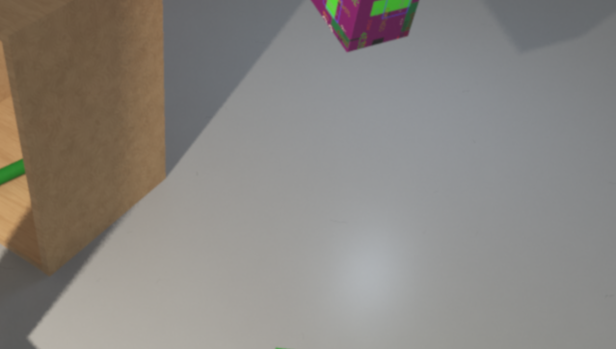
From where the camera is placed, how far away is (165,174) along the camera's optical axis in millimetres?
1006

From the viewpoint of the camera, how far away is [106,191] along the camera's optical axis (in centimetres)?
90.1

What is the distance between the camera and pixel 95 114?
81.8cm

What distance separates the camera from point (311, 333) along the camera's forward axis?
0.86m

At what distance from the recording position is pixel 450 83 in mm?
1233

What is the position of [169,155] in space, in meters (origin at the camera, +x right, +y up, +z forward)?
(-0.185, 0.025, 1.043)

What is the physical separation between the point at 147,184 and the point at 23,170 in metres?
0.15

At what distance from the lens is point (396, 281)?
930 millimetres

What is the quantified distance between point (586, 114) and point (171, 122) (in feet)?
2.04

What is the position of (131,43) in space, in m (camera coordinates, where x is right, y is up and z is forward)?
(-0.185, 0.137, 0.818)

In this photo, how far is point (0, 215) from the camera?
92.1cm

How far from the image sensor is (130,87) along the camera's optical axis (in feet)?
2.79

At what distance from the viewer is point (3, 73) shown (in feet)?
3.45

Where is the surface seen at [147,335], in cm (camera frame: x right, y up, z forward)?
(-17.1, -17.2, 83.5)
